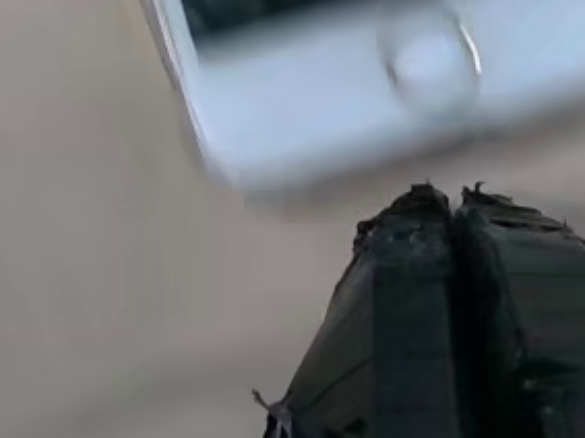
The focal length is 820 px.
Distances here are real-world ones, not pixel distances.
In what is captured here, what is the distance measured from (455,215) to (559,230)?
11 mm

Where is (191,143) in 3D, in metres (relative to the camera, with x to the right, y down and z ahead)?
(-0.013, -0.010, 0.105)

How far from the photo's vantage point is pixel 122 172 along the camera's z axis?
10.9 cm

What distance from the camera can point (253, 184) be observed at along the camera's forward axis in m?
0.105

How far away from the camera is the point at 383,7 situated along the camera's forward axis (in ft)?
0.321

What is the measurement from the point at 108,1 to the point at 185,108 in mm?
22

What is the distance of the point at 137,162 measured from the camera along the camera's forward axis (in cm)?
10.9

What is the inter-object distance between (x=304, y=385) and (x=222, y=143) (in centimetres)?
3.9

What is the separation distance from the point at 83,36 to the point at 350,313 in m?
0.060

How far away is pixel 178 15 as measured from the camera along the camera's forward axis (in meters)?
0.098

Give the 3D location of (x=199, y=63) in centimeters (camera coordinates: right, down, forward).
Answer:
(-1.1, -1.9, 9.8)

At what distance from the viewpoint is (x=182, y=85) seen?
0.098m

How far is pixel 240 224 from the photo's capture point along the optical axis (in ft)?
0.357

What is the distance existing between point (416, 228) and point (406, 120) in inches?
0.86

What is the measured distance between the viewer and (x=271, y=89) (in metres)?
0.098

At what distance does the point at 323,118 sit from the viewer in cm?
9.8

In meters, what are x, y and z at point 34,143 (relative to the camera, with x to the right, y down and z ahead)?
(-0.034, -0.010, 0.110)

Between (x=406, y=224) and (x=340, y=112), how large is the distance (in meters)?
0.021
